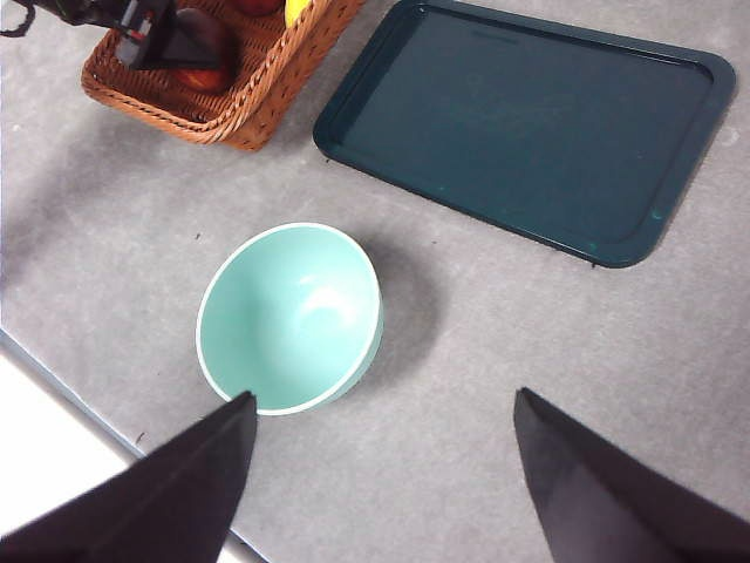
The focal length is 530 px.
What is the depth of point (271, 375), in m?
0.357
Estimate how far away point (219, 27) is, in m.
0.448
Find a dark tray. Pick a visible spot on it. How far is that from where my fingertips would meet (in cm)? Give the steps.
Where the fingertips would meet: at (388, 406), depth ~ 12.3 cm
Dark tray: at (527, 130), depth ~ 37.1 cm
Forward = object depth - fingertip depth = 37.1 - 12.3 = 24.8 cm
Right of the fingertips ~ 10.0 cm
Down from the fingertips ~ -13.4 cm
Distance = sqrt(forward**2 + right**2 + down**2) = sqrt(24.8**2 + 10.0**2 + (-13.4)**2) = 29.9 cm
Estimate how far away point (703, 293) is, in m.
0.302
